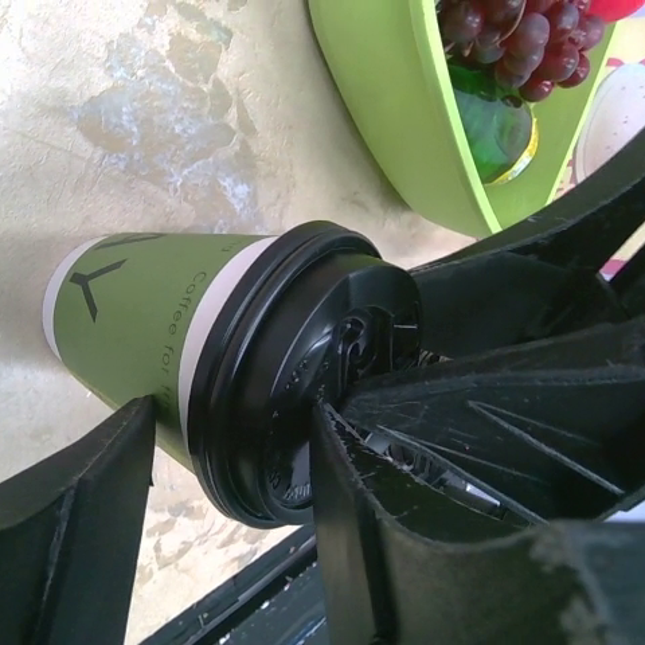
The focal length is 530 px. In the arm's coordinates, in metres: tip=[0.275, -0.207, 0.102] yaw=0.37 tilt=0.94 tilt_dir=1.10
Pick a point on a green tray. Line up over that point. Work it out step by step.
Green tray: at (382, 50)
Spot straight below the gripper: (229, 413)
Error right in the picture ≈ 0.139 m
Error up in the picture ≈ 0.123 m
Picture right, in the arm's axes = (cos(yaw), sin(yaw)) = (cos(0.37), sin(0.37)) = (0.932, 0.362)
Picture up, in the arm's axes = (-sin(yaw), cos(yaw)) = (-0.362, 0.932)
Move = error right × picture right + error up × picture up = 0.139 × (0.932, 0.362) + 0.123 × (-0.362, 0.932) = (0.085, 0.165) m
Target = tip + move = (0.275, -0.207) + (0.085, 0.165) = (0.360, -0.042) m
Distance to move = √(0.085² + 0.165²) = 0.186 m
Lined up already (within 0.02 m)? 0.186 ≥ 0.02, so no
